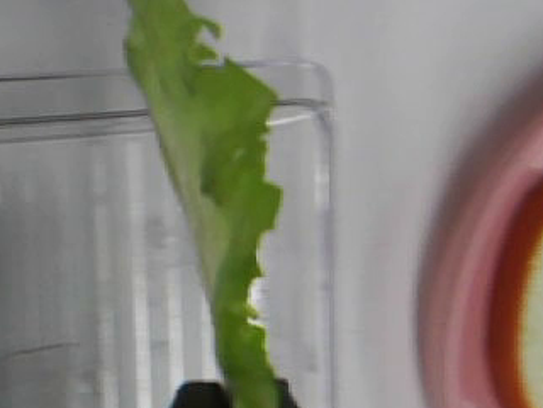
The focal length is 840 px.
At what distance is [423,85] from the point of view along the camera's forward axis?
0.978 ft

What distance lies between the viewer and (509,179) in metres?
0.292

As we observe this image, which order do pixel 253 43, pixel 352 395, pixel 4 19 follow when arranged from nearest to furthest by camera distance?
pixel 4 19 → pixel 253 43 → pixel 352 395

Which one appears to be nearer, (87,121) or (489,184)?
(87,121)

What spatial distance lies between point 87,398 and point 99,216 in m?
0.060

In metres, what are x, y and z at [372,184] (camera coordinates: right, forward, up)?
(0.035, 0.296, 0.007)

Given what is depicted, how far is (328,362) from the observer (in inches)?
11.69

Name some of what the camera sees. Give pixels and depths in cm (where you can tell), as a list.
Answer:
- tray (68,344): 26.6 cm
- lettuce (219,215)

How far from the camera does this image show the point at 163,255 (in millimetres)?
274

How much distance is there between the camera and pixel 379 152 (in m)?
0.296

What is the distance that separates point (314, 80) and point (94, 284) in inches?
3.95

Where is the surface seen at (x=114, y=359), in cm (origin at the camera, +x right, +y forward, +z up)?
(-5.1, 27.1, -5.1)

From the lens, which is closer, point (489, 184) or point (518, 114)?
point (489, 184)

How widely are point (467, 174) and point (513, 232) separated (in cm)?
2.6

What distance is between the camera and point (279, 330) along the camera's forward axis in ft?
0.948

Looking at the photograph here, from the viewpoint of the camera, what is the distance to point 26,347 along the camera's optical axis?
26.2 centimetres

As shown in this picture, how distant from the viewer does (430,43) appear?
29.7cm

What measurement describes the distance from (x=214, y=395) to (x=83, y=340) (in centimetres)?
16.8
